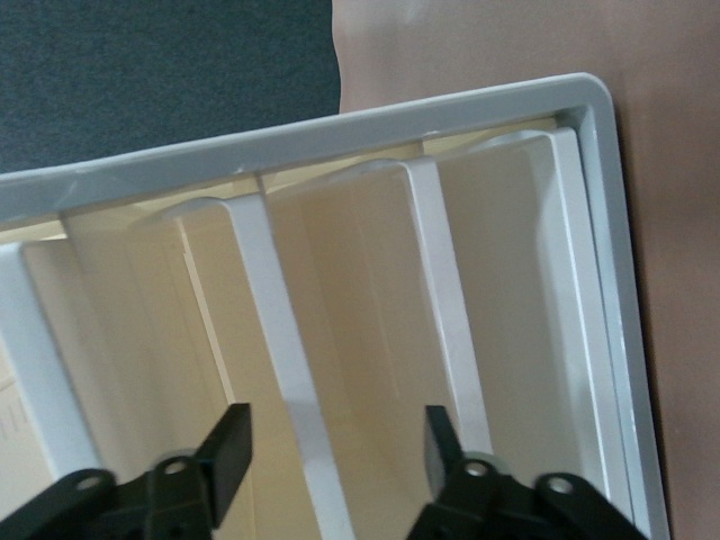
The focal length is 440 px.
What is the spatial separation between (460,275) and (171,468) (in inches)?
5.57

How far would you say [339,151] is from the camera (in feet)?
0.487

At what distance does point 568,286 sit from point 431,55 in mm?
205

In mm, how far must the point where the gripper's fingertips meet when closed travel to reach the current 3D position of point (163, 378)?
96

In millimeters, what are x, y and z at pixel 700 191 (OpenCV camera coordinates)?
(123, -30, 158)

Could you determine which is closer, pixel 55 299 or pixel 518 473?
pixel 55 299

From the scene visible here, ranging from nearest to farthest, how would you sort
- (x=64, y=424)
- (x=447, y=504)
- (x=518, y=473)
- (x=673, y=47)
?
(x=447, y=504) → (x=64, y=424) → (x=673, y=47) → (x=518, y=473)

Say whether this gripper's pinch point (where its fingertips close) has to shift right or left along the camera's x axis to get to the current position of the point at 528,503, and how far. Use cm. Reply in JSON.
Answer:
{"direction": "right", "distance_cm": 5.1}

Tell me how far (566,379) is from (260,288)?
162 mm

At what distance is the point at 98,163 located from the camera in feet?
0.422

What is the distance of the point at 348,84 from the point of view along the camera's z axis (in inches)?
20.27

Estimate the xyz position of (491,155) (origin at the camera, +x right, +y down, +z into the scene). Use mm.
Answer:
(55, -51, 186)

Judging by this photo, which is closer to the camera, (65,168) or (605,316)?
(65,168)

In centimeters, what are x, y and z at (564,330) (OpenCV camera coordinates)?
(9.8, 2.7, 21.2)

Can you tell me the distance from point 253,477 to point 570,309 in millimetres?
228

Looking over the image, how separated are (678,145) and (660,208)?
25 millimetres

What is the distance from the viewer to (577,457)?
22.4cm

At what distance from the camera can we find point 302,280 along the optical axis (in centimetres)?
26.3

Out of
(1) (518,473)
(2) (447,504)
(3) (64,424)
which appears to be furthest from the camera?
(1) (518,473)

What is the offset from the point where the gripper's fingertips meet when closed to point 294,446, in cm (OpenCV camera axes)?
(-3.7, 5.5, 13.4)

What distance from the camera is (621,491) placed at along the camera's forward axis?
0.208 meters

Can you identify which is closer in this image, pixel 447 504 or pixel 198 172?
pixel 447 504

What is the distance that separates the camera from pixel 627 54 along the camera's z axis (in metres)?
0.172

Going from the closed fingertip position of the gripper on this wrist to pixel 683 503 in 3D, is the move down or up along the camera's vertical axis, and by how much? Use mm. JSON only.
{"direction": "down", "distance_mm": 42}

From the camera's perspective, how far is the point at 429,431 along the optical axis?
0.471ft

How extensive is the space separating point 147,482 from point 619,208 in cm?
19.9

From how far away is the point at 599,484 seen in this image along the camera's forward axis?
21.4cm
